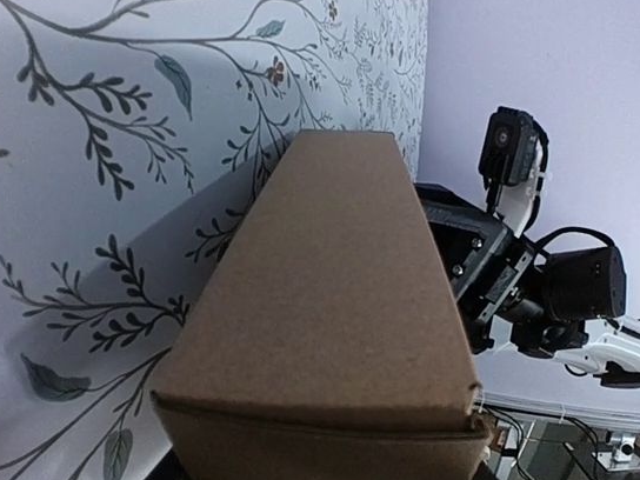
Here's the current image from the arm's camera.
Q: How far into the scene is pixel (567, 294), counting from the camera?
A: About 10.4 inches
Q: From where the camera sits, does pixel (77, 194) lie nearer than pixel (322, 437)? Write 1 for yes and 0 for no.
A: 0
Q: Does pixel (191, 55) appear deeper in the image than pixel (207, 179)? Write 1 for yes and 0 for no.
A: 0
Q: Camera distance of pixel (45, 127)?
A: About 3.2 inches
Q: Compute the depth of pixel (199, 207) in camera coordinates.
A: About 5.9 inches
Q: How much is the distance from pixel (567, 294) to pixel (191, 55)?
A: About 11.5 inches
